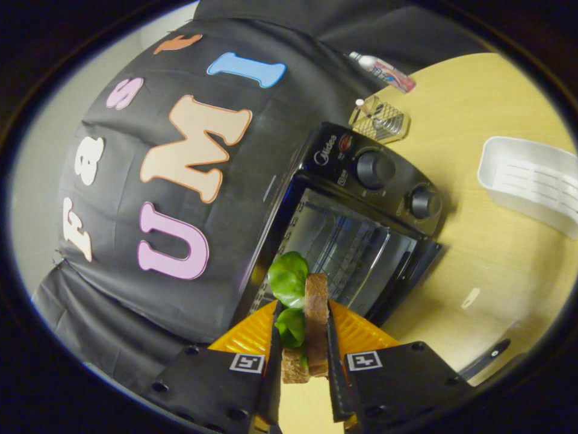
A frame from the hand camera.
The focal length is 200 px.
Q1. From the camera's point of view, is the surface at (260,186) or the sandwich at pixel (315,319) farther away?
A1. The surface at (260,186)

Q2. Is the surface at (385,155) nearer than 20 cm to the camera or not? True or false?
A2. True

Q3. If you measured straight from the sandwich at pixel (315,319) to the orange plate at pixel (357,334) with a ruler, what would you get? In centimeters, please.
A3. 2.8 cm

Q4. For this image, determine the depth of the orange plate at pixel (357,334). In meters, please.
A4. 0.082 m

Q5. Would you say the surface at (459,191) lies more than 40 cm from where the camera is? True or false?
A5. False

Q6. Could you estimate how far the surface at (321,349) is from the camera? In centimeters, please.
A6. 8.7 cm

